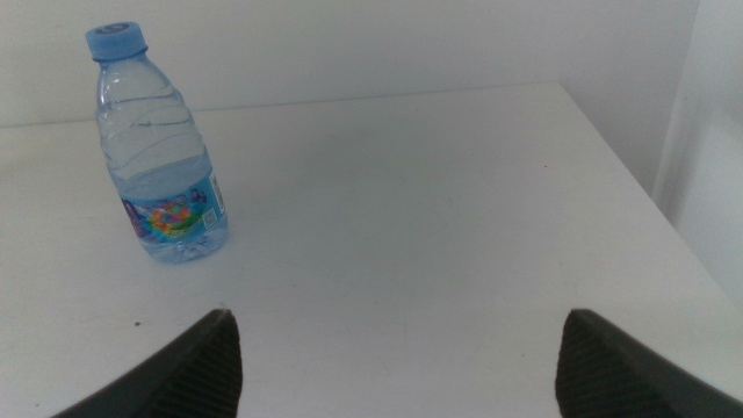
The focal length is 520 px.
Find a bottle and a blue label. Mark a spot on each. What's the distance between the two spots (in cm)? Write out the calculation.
Bottle: pixel (153, 146), depth ≈ 33.5 cm
Blue label: pixel (171, 220), depth ≈ 35.8 cm
Gap in the image plane ≈ 4.7 cm
Depth gap = 35.8 - 33.5 = 2.3 cm
Straight-line distance = sqrt(gap in the image plane^2 + depth gap^2) = sqrt(4.7^2 + 2.3^2) = 5.2 cm
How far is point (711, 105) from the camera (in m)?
0.565
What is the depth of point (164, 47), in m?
0.581
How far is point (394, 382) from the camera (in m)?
0.286
